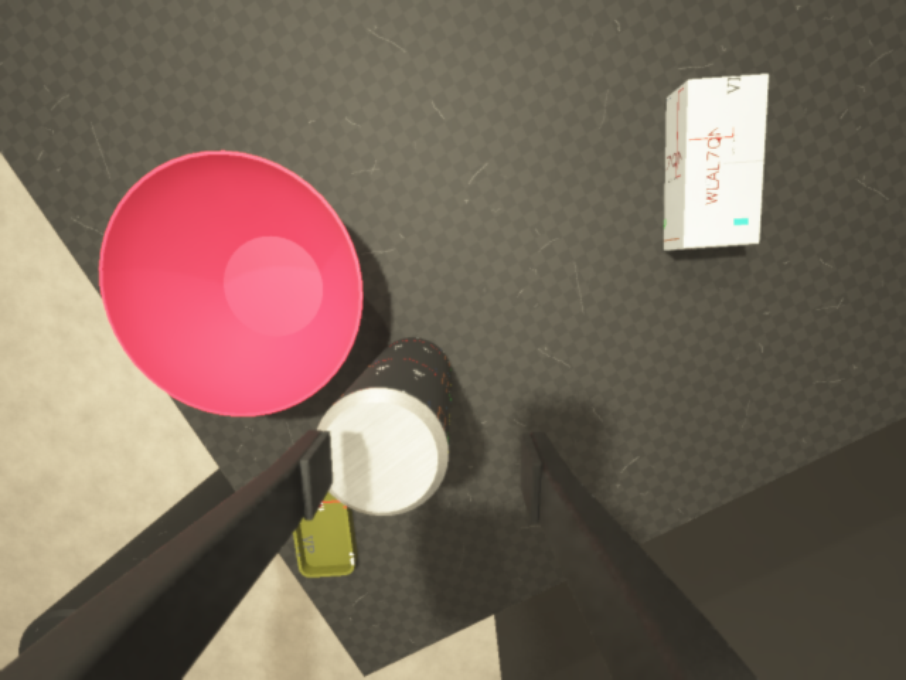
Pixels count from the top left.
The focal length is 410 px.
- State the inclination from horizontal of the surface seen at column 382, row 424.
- 0 degrees
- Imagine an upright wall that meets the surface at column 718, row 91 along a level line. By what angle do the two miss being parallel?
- 90 degrees
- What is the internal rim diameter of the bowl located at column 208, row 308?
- 5.5 in
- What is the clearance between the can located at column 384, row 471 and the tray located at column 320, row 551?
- 2.8 in
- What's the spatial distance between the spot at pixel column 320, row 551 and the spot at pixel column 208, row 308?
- 7.7 in
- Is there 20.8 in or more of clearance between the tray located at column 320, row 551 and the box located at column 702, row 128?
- Nope
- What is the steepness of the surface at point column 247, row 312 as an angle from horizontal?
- 0 degrees
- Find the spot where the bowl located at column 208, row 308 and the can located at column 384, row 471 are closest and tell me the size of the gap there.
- 0.5 in
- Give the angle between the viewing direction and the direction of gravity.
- 9 degrees
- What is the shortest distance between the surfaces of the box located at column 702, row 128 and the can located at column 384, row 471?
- 6.4 in
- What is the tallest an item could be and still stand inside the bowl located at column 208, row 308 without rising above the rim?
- 2.0 in
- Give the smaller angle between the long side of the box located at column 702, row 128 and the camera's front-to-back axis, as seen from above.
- 6 degrees
